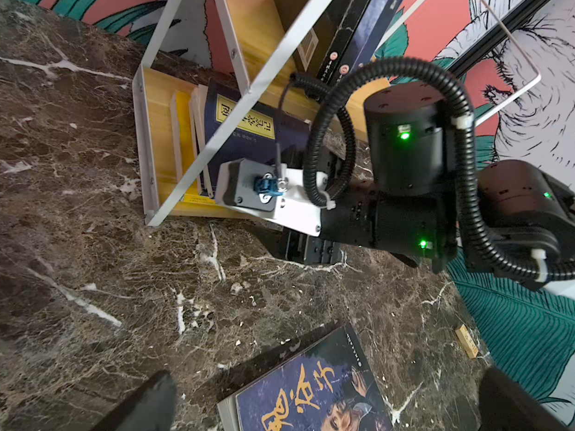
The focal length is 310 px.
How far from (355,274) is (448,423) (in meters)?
0.28

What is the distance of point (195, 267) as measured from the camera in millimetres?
373

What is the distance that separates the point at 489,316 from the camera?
0.76 meters

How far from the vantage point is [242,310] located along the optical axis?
0.38 m

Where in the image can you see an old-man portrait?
[342,424]

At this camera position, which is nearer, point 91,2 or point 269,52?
point 269,52

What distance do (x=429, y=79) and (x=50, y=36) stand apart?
0.45 meters

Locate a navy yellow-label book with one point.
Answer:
(245, 132)

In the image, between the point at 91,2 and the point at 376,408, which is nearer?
the point at 376,408

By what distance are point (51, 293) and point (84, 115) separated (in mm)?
194

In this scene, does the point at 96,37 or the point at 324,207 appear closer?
the point at 324,207

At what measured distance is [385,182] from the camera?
8.39 inches

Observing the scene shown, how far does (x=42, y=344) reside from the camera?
0.27 meters

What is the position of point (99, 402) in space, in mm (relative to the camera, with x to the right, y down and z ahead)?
(-147, 140, 273)

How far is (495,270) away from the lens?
0.20 metres

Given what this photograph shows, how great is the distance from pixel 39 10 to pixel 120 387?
1.382 feet

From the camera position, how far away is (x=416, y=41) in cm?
70.0

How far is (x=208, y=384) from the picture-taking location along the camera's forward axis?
0.32 metres

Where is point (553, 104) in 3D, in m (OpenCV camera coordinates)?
(0.623, -0.244, 0.652)
